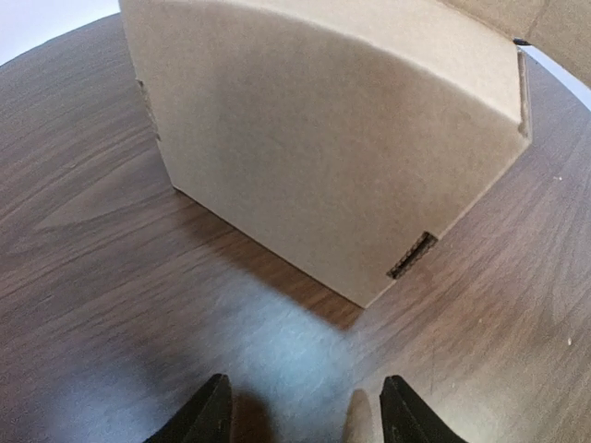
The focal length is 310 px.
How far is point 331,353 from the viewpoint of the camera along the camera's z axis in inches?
4.50

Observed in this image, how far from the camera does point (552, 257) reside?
157mm

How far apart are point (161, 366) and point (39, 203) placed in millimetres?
110

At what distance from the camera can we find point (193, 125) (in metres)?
0.09

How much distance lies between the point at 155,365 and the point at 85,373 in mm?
31

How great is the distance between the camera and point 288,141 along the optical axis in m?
0.07

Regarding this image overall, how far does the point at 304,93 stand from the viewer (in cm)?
6.1

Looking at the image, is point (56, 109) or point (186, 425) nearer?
point (186, 425)

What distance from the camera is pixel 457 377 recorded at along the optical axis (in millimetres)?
114

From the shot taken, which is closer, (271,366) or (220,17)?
(220,17)

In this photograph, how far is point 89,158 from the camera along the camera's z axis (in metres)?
0.14

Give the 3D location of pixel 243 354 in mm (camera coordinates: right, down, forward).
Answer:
(-23, 46, 109)

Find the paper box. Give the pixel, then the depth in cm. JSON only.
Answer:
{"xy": [323, 157], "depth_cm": 7.3}

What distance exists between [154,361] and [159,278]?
0.03m

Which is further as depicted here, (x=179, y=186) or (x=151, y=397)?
(x=179, y=186)

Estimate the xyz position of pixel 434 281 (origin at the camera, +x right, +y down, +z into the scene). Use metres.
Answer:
(0.062, 0.024, 0.136)

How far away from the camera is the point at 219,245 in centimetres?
12.9

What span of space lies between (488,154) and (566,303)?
6.75 inches
